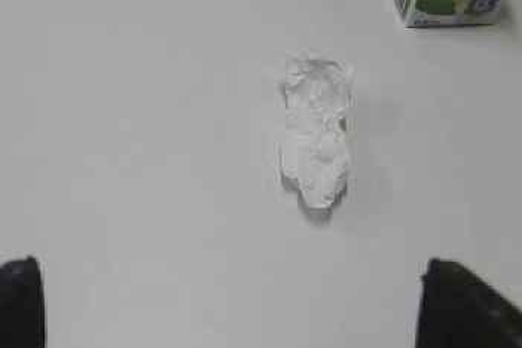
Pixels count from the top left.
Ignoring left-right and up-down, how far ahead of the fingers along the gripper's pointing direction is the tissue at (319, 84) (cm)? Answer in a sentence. The forward offset of the tissue at (319, 84) from the gripper's fingertips along the approach axis is 29.9 cm.
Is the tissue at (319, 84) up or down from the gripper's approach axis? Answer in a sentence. To aim directly at the tissue at (319, 84), the end effector must shift, in its own frame, down.
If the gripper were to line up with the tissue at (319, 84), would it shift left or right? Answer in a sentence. In the photo, the tissue at (319, 84) is found to the right of the gripper.
